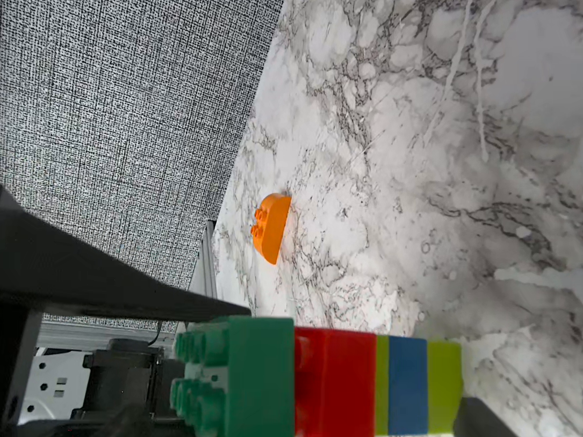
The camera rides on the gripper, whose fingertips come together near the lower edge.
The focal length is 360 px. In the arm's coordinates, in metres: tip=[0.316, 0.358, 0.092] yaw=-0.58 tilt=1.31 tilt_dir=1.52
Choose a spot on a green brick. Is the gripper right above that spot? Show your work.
Green brick: at (242, 382)
Where the gripper would land: (503, 432)
Error right in the image ≈ -0.008 m
Error up in the image ≈ 0.010 m
Image right, in the arm's axes = (cos(yaw), sin(yaw)) = (cos(-0.58), sin(-0.58)) = (0.836, -0.548)
Image up, in the arm's axes = (-sin(yaw), cos(yaw)) = (0.548, 0.836)
Move = error right * image right + error up * image up = -0.008 * (0.836, -0.548) + 0.010 * (0.548, 0.836) = (-0.001, 0.013) m
Target = tip + move = (0.316, 0.358) + (-0.001, 0.013) = (0.315, 0.371) m
Length of the move = sqrt((-0.001)^2 + 0.013^2) = 0.013 m
Lined up (within 0.02 m)? 0.013 < 0.02, so yes
